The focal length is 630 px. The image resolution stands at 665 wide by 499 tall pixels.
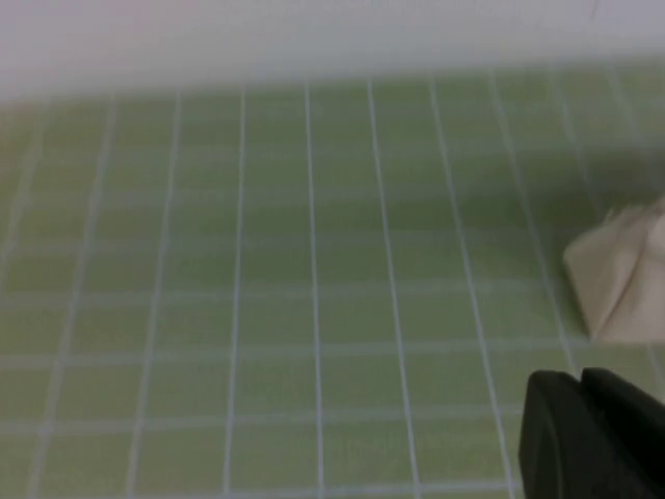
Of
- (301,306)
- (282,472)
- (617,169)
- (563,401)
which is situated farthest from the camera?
(617,169)

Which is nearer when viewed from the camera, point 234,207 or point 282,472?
point 282,472

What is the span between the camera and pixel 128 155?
0.453m

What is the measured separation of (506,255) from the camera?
0.406 metres

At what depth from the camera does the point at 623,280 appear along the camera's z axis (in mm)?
328

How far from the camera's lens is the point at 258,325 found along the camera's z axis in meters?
0.377

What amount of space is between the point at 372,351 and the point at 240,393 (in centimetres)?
7.9

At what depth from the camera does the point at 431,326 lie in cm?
37.7

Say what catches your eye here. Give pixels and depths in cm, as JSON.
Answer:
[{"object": "case", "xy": [623, 276], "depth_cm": 32.7}]

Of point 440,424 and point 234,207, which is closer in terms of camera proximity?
point 440,424

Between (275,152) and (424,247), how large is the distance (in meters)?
0.132

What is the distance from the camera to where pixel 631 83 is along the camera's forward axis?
0.494 metres

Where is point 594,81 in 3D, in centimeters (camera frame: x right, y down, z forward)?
(20.9, -13.9, 49.8)

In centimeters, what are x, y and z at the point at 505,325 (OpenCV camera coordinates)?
(10.6, 4.1, 37.8)

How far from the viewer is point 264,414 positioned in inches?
13.65

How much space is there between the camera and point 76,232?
41.5 centimetres

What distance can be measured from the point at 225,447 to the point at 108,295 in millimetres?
123

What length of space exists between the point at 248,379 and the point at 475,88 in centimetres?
29.2
